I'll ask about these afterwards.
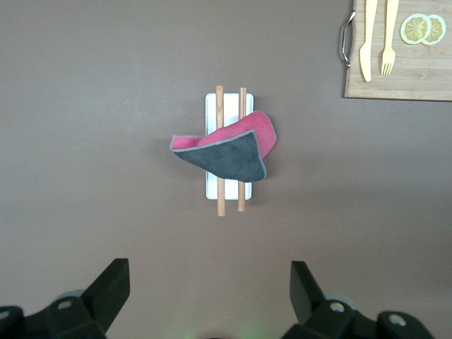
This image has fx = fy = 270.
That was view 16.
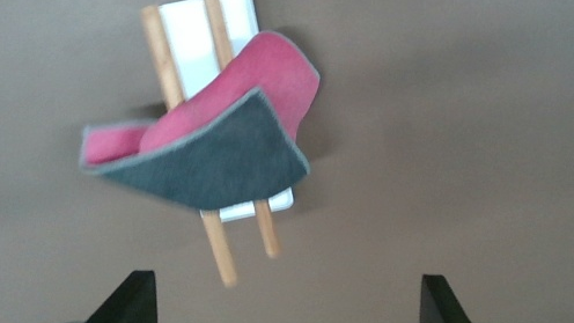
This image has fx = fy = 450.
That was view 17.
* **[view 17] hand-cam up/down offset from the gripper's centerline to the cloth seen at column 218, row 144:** Up by 34 mm
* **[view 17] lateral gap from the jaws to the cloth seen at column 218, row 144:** Left by 70 mm
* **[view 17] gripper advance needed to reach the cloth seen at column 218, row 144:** 197 mm
